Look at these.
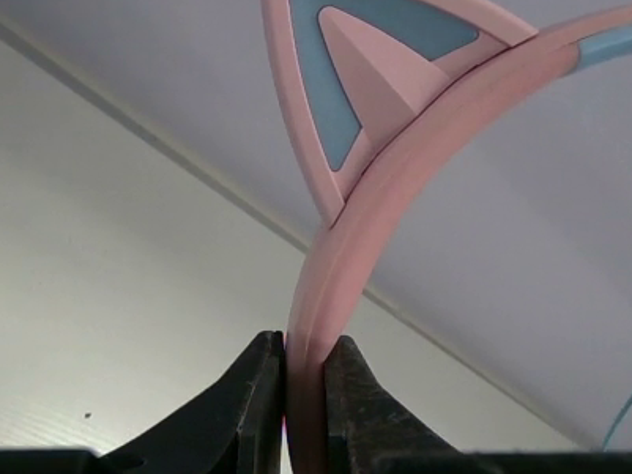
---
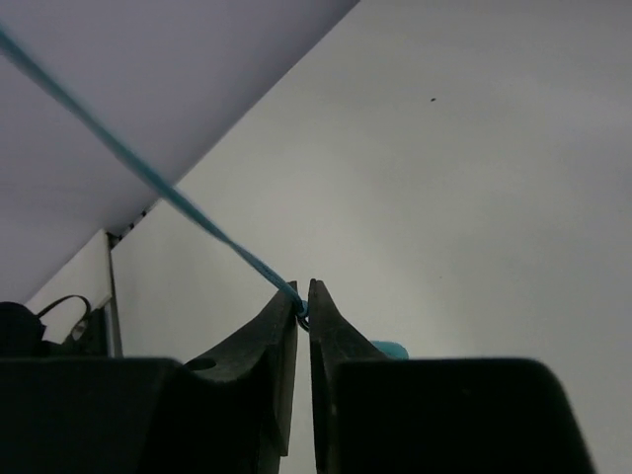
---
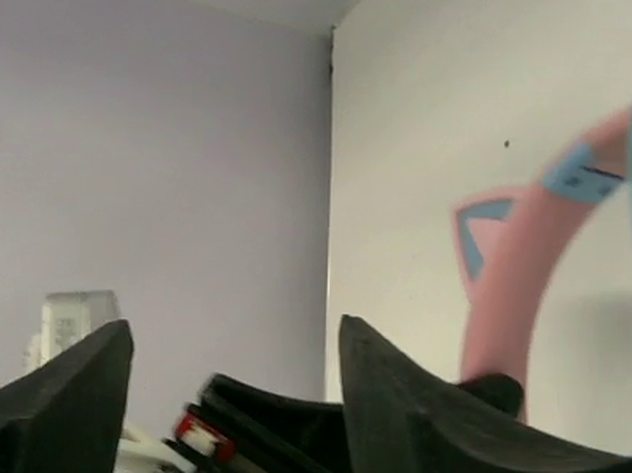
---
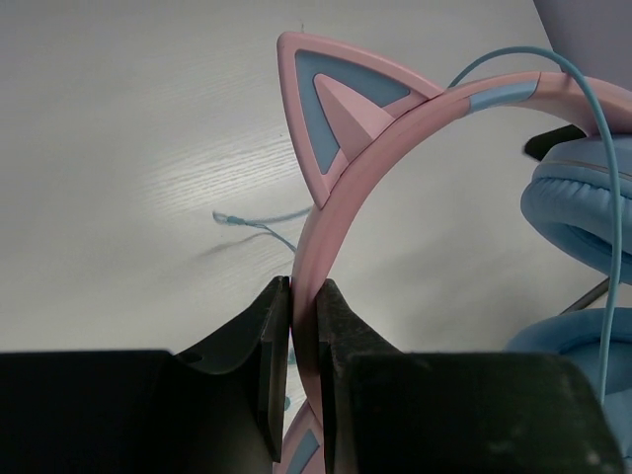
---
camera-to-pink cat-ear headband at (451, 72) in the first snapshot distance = 0.12 meters
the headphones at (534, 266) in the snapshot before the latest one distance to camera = 0.24 meters
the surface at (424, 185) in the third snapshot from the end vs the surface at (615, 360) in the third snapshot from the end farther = The surface at (424, 185) in the third snapshot from the end
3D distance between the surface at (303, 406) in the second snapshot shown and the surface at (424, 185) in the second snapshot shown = 0.20 meters
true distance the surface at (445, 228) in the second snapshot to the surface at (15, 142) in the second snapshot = 0.60 meters
